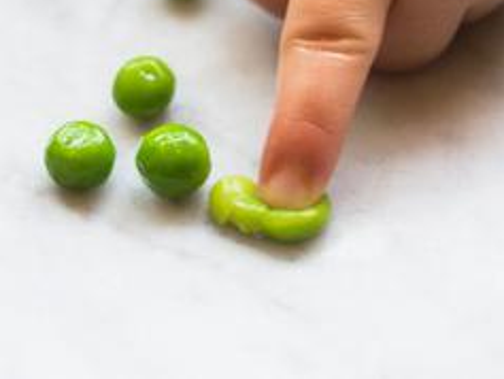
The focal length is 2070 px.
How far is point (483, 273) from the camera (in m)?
0.263
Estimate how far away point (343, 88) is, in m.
0.269
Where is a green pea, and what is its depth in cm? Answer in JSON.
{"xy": [262, 216], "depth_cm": 26.7}
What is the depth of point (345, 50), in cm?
27.1
